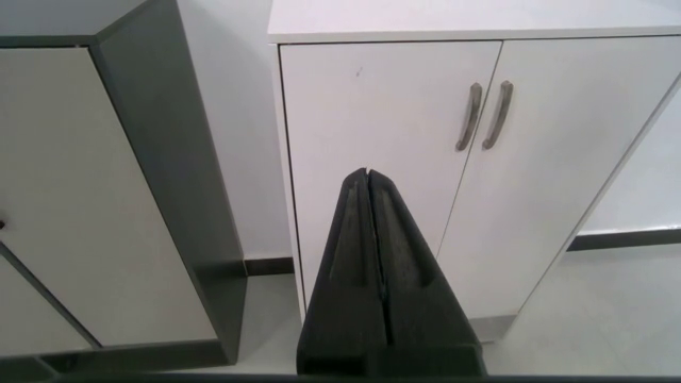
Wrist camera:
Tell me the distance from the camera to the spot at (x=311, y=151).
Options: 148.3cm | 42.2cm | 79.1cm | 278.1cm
42.2cm
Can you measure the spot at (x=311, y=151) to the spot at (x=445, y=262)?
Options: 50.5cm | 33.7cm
33.7cm
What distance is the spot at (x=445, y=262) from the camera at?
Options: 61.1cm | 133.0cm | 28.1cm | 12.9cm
61.1cm
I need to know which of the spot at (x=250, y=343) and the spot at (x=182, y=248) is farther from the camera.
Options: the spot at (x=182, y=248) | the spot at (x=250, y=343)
the spot at (x=250, y=343)
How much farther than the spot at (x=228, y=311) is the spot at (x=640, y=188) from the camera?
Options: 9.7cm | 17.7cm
17.7cm
